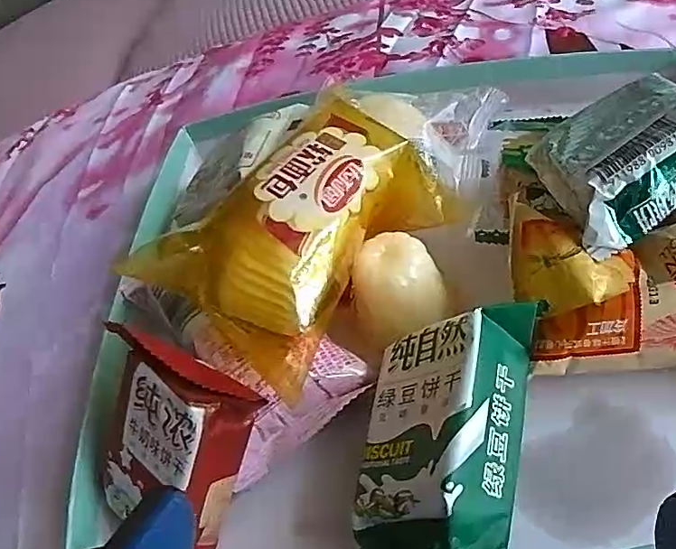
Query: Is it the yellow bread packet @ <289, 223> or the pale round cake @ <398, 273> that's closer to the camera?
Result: The yellow bread packet
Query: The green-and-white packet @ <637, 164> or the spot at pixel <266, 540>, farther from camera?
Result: The spot at pixel <266, 540>
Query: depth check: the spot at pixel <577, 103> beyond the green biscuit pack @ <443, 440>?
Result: Yes
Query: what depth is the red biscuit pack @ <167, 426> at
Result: Approx. 15.2cm
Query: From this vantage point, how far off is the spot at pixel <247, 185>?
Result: Approx. 16.1cm
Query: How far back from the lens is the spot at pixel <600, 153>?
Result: Approx. 16.2cm
